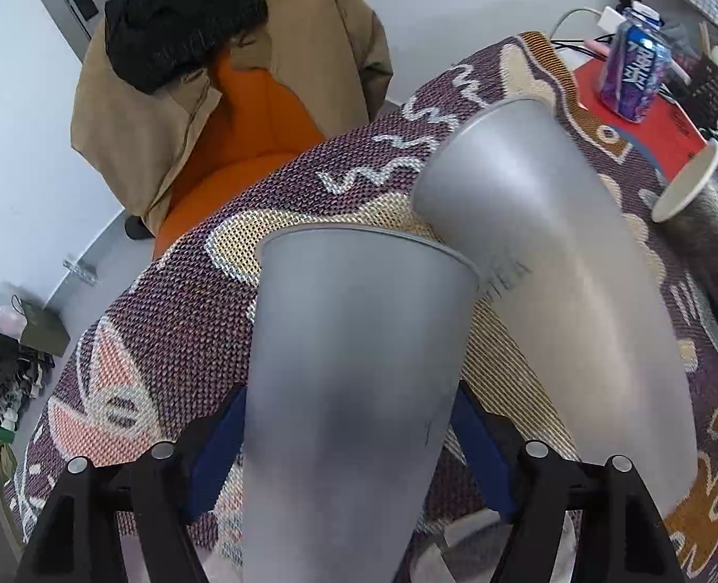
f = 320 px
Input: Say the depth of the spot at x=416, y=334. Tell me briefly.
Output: I'd estimate 0.087m.
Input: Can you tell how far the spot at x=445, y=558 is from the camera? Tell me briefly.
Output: Looks like 0.111m.
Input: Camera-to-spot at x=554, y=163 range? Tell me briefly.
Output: It's 0.104m away.
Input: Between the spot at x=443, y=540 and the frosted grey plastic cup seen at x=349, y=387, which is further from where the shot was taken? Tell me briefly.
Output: The spot at x=443, y=540, it's more distant.
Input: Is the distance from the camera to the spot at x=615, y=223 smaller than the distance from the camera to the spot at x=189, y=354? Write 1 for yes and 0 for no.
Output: 1
